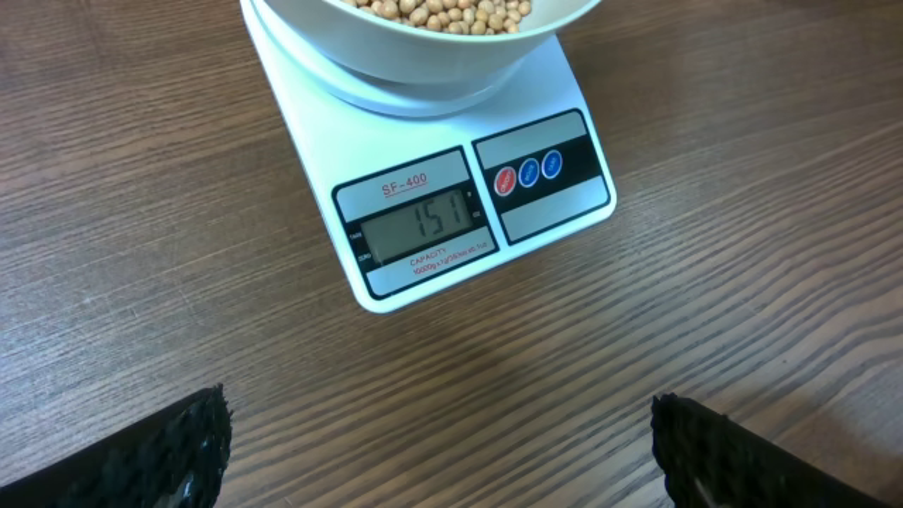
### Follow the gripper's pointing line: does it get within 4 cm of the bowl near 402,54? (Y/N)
N

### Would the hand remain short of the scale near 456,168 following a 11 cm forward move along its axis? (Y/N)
Y

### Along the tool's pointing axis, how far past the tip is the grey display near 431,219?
13.3 cm

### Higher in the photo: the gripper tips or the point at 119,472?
the gripper tips

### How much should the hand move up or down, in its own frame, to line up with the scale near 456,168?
up 1.2 cm

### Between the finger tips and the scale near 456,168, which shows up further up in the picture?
the scale near 456,168

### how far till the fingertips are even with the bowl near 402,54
9.6 cm

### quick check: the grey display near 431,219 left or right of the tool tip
left

